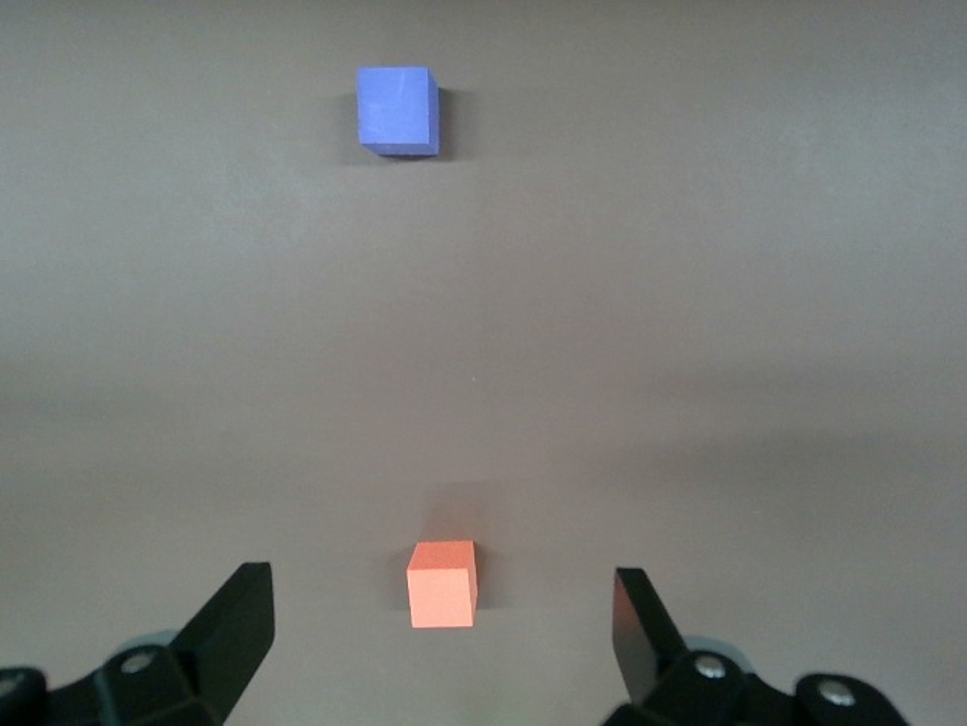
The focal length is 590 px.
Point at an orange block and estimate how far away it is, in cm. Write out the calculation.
Location: (443, 586)
Edge pixels: (442, 542), (442, 628)
Size in the image = 628 - 542 = 86 px
True size ≈ 8.3 cm
Depth = focal length * true size / size in the image = 590 * 8.3 / 86 = 56.9 cm
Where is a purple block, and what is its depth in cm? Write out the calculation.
Location: (398, 112)
Edge pixels: (398, 67), (398, 156)
Size in the image = 156 - 67 = 89 px
True size ≈ 7.2 cm
Depth = focal length * true size / size in the image = 590 * 7.2 / 89 = 47.7 cm
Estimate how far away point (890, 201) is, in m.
0.533
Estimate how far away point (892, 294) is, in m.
0.550
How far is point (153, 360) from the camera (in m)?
0.599
